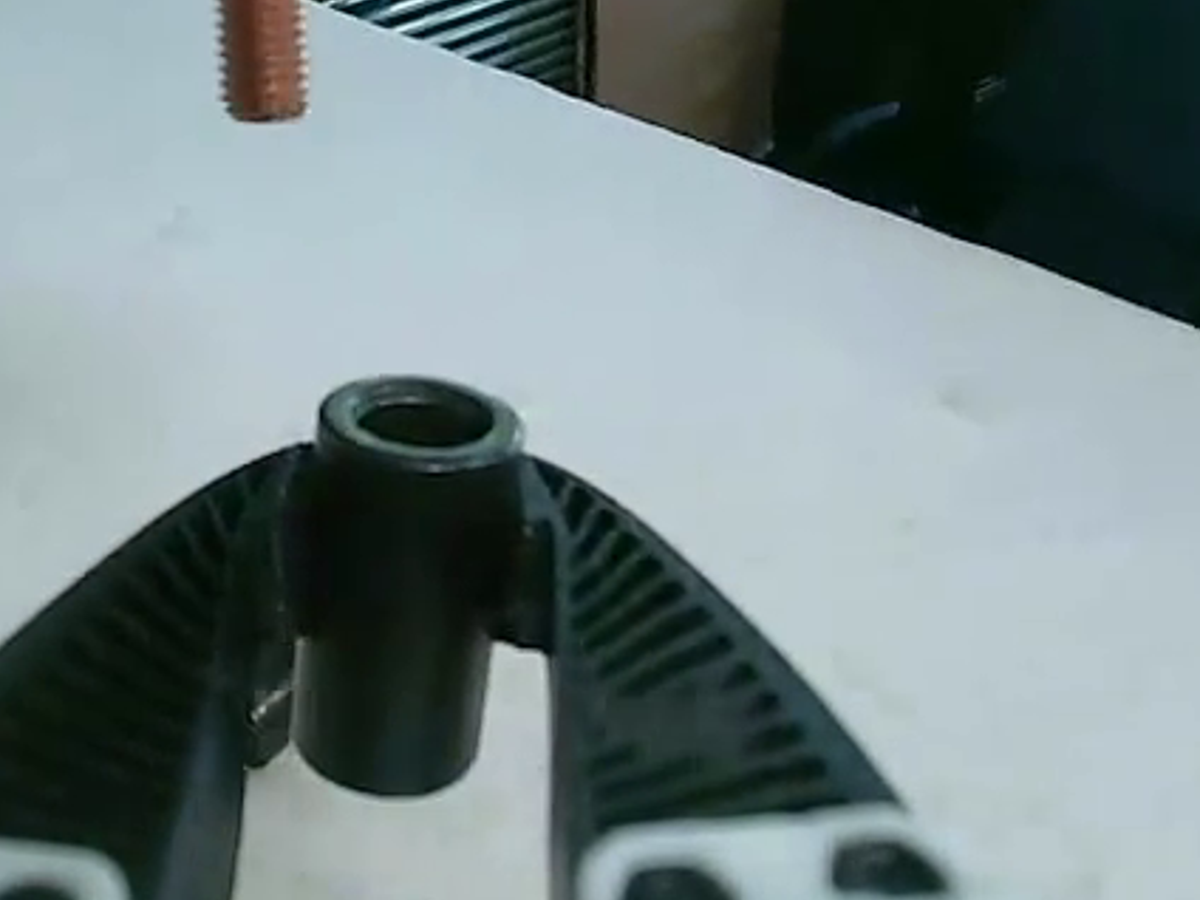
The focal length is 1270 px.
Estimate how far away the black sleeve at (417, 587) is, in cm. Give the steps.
True span ≈ 4.3 cm
Opposite edges: (417, 377), (417, 793)
Apparent span = 793 - 377 = 416 px
Depth = focal length * true span / apparent span = 1270 * 4.3 / 416 = 13.1 cm
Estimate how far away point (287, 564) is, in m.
0.122
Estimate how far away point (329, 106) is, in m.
0.529
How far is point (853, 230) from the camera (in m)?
0.491
